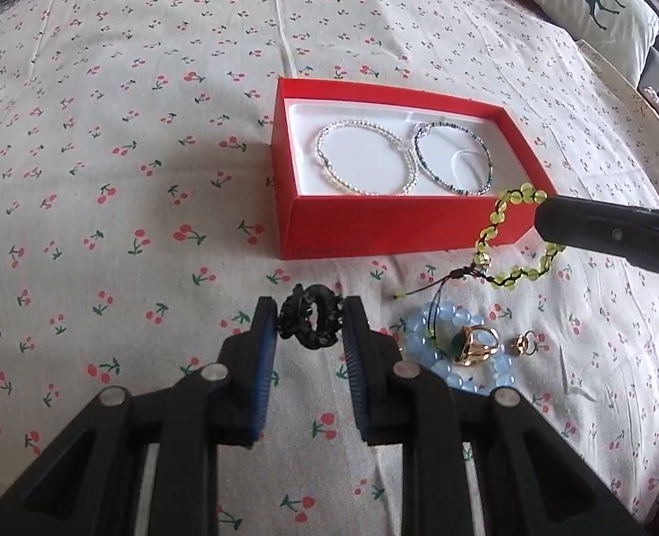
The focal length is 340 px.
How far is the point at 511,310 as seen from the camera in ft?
0.665

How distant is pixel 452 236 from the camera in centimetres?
19.5

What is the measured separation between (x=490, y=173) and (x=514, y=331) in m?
0.106

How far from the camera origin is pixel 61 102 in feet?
0.646

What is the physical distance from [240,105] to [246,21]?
147 mm

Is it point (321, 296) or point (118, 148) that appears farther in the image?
point (118, 148)

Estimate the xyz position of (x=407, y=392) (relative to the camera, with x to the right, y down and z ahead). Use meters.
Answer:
(0.019, 0.030, 0.077)

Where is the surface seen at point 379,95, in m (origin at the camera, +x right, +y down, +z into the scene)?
(0.034, -0.110, 0.197)

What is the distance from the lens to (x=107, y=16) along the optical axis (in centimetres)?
23.3

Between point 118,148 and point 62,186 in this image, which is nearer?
point 62,186

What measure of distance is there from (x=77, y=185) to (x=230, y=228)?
0.113 m

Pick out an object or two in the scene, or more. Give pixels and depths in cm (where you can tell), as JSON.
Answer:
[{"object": "bed", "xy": [101, 108], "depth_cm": 20.2}, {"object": "green stone", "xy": [473, 344], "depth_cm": 18.6}, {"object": "yellow-green bead bracelet", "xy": [497, 220]}, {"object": "black bead ring", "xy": [311, 324]}, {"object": "small gold charm", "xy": [525, 344], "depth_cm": 19.3}, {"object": "pale blue bead bracelet", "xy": [437, 327]}]

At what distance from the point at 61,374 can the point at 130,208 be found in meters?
0.106

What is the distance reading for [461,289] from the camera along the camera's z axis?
0.659 ft

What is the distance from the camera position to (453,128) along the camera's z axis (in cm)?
21.7

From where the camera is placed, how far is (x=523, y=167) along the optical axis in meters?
0.210

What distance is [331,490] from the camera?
5.29 inches

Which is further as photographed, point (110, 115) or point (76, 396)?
point (110, 115)
